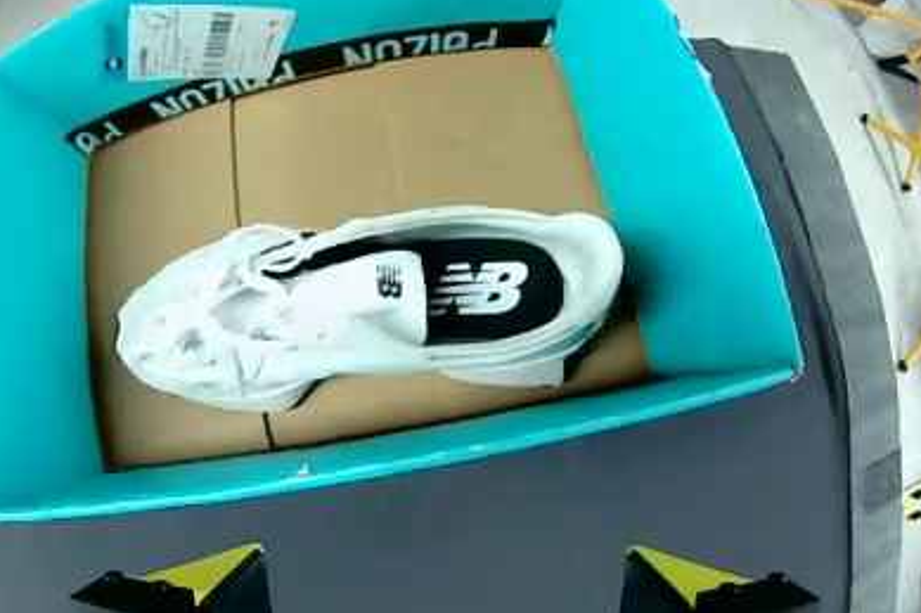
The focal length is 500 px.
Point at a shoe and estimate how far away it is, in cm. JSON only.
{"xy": [477, 294], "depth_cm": 26.9}
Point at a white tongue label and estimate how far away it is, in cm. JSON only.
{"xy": [382, 289], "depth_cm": 22.9}
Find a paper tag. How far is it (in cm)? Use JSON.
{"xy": [178, 41], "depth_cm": 23.4}
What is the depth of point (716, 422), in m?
0.321
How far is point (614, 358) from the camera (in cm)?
31.2
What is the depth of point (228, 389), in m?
0.259
